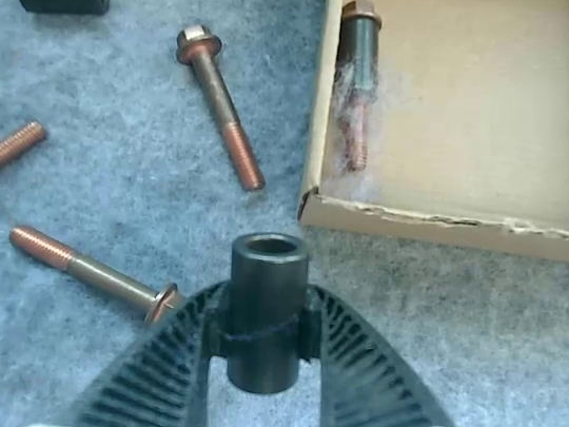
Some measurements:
(1) Which is farther away in this picture, the cardboard box at (x=447, y=226) or the sleeve at (x=269, y=264)?
Solution: The cardboard box.
(2) Of the two, point (x=334, y=40) and point (x=294, y=21), which one is farther back?
Solution: Point (x=294, y=21).
(3) How far back from the lens is point (x=219, y=27)?
Solution: About 0.221 m.
(4) How far off is the cardboard box at (x=447, y=226) from point (x=184, y=353)?
Solution: About 0.099 m.
